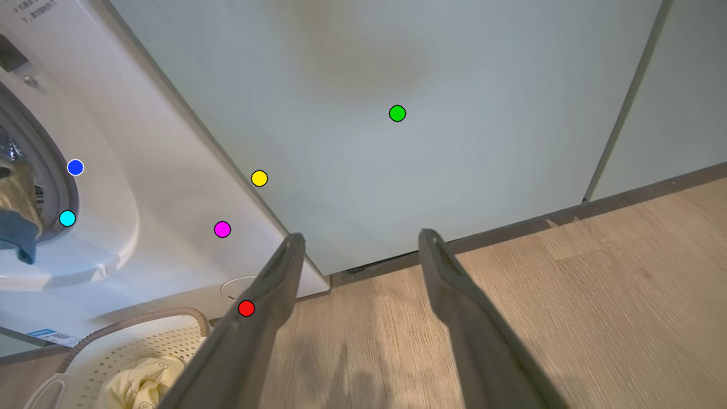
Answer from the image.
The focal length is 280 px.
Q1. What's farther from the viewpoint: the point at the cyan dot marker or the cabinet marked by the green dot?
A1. The point at the cyan dot marker.

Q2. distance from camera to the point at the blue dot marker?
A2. 27.2 cm.

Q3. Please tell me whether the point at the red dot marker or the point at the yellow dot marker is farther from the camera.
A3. The point at the yellow dot marker.

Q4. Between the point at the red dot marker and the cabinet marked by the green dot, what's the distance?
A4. 22.8 cm.

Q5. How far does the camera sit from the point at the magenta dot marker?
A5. 34.1 cm.

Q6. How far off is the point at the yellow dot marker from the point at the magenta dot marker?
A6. 10.0 cm.

